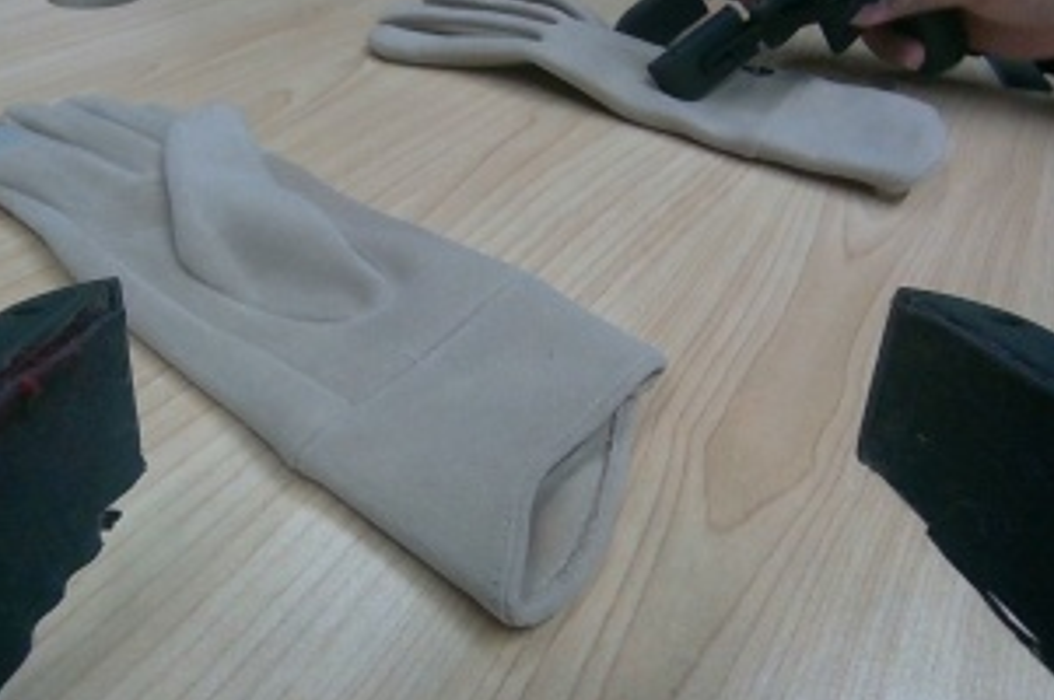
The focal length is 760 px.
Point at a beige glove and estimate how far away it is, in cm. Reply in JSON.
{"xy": [856, 134], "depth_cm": 29.3}
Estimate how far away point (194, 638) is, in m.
0.137
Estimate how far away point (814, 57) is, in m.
0.383
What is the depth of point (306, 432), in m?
0.171
